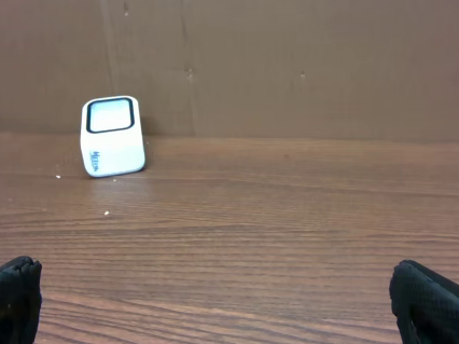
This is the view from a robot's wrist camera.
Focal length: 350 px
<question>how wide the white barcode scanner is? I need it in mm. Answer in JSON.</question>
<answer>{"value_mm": 89}</answer>
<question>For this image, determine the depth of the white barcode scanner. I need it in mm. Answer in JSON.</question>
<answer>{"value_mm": 514}</answer>
